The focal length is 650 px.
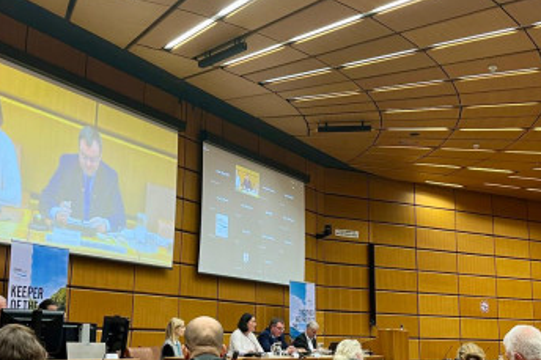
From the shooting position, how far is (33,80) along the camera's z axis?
790cm

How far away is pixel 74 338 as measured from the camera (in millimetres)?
6406

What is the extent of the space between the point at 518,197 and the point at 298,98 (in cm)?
918

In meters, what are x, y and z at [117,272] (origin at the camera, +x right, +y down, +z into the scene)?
(-2.07, 1.25, 8.69)

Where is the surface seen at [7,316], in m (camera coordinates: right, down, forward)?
(-2.12, 1.10, 5.18)

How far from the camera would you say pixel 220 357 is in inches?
121

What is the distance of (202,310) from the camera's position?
1006 cm

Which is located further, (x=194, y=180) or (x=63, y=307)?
(x=194, y=180)

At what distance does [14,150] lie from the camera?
750cm

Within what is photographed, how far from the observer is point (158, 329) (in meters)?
9.25

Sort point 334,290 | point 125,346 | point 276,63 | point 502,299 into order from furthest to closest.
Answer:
point 502,299 > point 334,290 > point 276,63 > point 125,346

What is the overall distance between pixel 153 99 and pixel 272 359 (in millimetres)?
4235

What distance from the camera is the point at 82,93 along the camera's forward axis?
8504mm

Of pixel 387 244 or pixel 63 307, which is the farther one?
pixel 387 244

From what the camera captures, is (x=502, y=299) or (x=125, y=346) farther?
(x=502, y=299)

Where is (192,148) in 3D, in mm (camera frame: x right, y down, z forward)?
(-1240, -495, 10343)

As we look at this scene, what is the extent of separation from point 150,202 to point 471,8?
4.91m

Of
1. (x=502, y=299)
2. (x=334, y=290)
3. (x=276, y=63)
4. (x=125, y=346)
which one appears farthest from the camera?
(x=502, y=299)

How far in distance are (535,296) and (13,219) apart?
44.5ft

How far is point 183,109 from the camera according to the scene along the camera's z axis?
33.6 feet

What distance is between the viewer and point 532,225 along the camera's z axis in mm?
17019

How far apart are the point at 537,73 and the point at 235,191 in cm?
497

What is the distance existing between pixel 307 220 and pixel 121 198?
5.11 m
